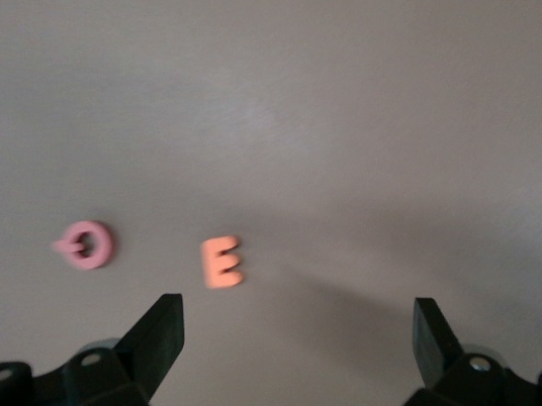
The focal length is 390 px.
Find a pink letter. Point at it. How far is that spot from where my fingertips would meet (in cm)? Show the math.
Where the fingertips would meet: at (299, 315), depth ~ 16.4 cm
Pink letter: at (86, 244), depth ~ 26.9 cm
Ahead = object depth - fingertip depth = 26.9 - 16.4 = 10.5 cm
Right of the fingertips ~ -15.4 cm
Down from the fingertips ~ -0.9 cm
Straight-line distance = sqrt(ahead**2 + right**2 + down**2) = sqrt(10.5**2 + (-15.4)**2 + (-0.9)**2) = 18.7 cm
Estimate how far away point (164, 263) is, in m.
0.264
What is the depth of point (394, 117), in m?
0.253
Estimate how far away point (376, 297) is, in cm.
25.1
